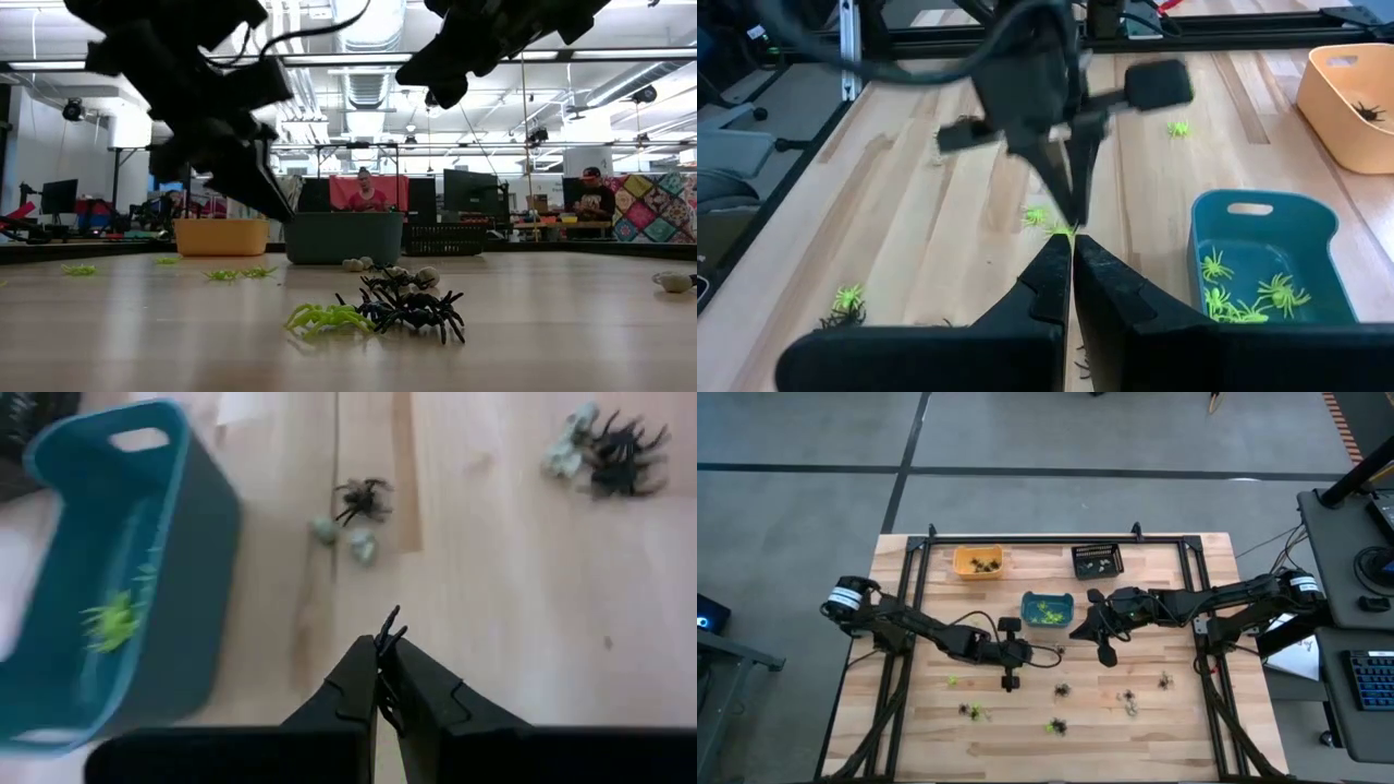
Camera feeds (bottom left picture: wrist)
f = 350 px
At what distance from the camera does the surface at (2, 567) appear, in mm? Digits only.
252
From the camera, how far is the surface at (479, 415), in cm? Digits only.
18.4
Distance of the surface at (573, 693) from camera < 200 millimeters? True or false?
True.
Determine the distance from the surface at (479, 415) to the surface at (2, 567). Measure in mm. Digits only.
335
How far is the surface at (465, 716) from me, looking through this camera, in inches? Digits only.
2.4
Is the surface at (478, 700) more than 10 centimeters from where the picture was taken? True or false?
False.
